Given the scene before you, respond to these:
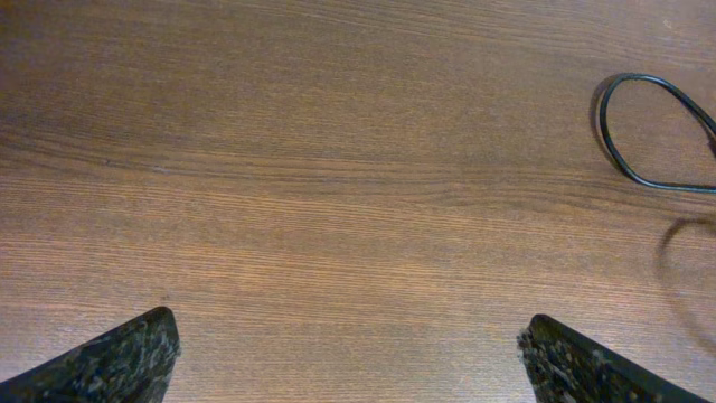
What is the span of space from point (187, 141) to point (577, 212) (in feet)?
1.15

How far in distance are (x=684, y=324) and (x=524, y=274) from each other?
15.1 centimetres

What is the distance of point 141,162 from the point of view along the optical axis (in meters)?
0.29

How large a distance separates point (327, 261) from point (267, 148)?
0.354 ft

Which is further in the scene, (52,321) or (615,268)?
(615,268)

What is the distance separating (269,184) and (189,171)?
0.07 meters

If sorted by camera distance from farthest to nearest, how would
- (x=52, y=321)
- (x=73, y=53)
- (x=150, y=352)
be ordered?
1. (x=73, y=53)
2. (x=52, y=321)
3. (x=150, y=352)

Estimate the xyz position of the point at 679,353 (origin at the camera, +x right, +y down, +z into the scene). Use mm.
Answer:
(275, 129, 309)

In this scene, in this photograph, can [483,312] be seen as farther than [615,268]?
No

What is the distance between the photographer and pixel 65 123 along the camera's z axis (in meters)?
0.29

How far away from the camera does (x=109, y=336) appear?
0.07m

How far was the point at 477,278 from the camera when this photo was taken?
30.4 cm

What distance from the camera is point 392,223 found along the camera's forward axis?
12.06 inches

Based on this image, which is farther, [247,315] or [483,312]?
[483,312]

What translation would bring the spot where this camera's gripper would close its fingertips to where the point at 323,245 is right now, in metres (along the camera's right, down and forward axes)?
(-0.027, 0.001, 0.200)

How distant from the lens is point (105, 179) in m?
0.29

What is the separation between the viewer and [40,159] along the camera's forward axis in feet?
0.93

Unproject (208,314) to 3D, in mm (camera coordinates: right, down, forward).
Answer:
(-113, 84, 273)

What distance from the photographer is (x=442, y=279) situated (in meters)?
0.30

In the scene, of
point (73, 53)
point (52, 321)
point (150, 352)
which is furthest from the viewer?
point (73, 53)

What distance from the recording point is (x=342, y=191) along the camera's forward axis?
30.8 centimetres

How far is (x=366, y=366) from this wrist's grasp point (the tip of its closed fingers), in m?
0.20

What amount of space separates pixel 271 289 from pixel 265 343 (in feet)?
0.13

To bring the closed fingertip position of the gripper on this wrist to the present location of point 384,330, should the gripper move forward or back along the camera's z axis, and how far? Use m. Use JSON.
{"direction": "forward", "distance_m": 0.190}

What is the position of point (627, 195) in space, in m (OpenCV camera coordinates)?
(0.253, -0.007, 0.340)

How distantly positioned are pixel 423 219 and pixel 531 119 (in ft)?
0.49

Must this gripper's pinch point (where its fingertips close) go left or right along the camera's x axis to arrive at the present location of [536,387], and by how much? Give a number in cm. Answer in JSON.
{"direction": "right", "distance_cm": 4.6}
